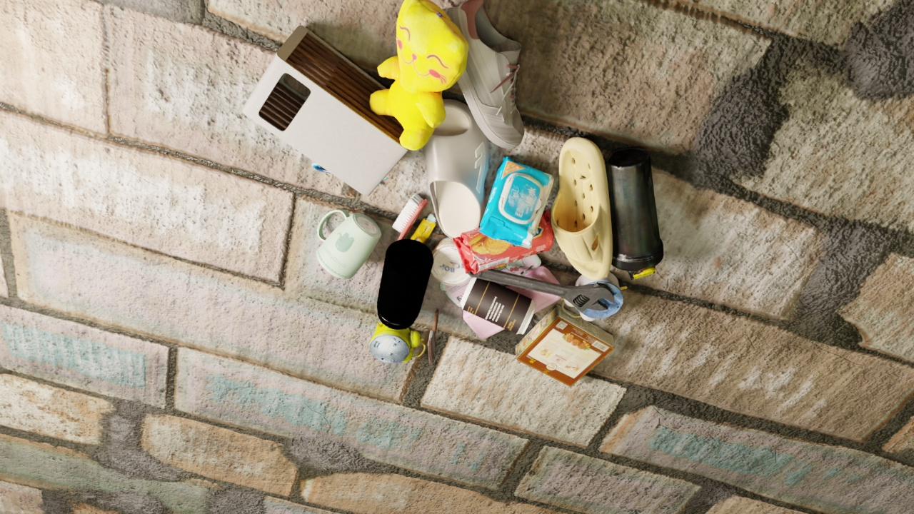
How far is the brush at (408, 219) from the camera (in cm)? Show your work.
Edge pixels: (425, 198), (396, 239)
Physical size parallel to the image plane: about 9.2 cm
Apparent size = sqrt((425 - 396)^2 + (239 - 198)^2) = 50 px
Focal length: about 660 px
Distance = focal length * physical size / apparent size = 660 * 9.2 / 50 = 121.4 cm
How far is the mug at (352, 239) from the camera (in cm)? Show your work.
Edge pixels: (343, 211), (343, 279)
Physical size parallel to the image plane: about 12.4 cm
Apparent size = 279 - 211 = 68 px
Distance = focal length * physical size / apparent size = 660 * 12.4 / 68 = 120.4 cm
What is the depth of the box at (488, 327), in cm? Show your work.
Edge pixels: (462, 317), (552, 273)
Physical size parallel to the image plane: about 19.2 cm
Apparent size = sqrt((552 - 462)^2 + (317 - 273)^2) = 100 px
Distance = focal length * physical size / apparent size = 660 * 19.2 / 100 = 126.7 cm
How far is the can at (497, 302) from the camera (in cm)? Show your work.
Edge pixels: (464, 290), (530, 321)
Physical size parallel to the image plane: about 13.5 cm
Apparent size = sqrt((530 - 464)^2 + (321 - 290)^2) = 73 px
Distance = focal length * physical size / apparent size = 660 * 13.5 / 73 = 122.1 cm
